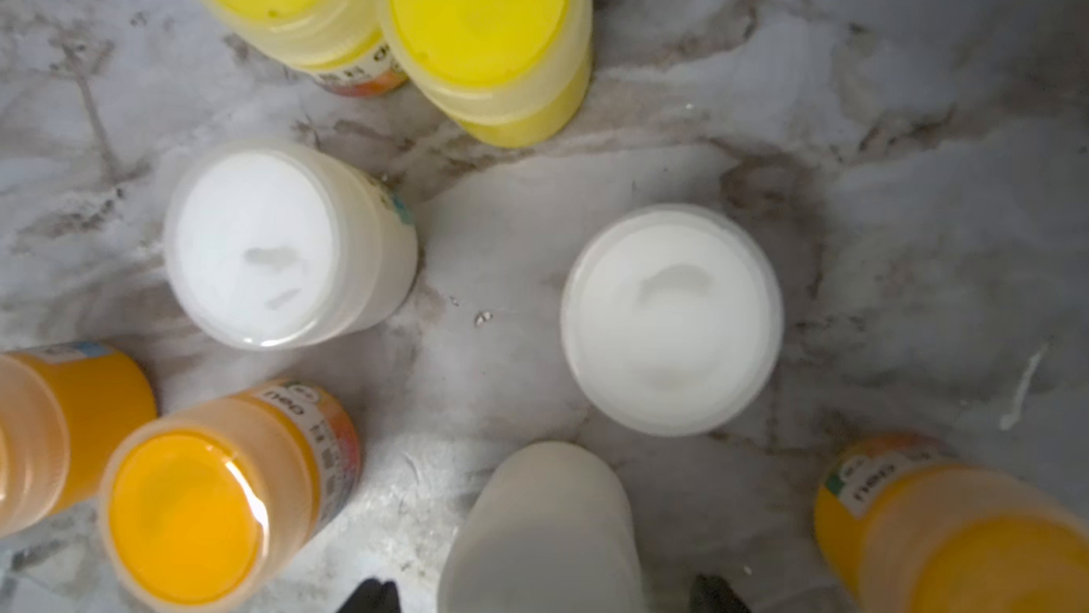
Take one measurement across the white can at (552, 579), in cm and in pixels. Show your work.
Actual size ≈ 3.4 cm
Edge pixels: (437, 589), (641, 573)
Size in pixels = sqrt((641 - 437)^2 + (589 - 573)^2) = 205 px
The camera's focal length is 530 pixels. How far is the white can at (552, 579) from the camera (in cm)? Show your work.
Distance from the camera = focal length * actual size / size in pixels = 530 * 3.4 / 205 = 8.8 cm
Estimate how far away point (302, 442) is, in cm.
10.2
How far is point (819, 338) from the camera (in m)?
0.111
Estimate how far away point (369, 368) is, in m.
0.122
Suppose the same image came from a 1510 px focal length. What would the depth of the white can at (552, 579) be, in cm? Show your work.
Distance from the camera = focal length * actual size / size in pixels = 1510 * 3.4 / 205 = 25.0 cm
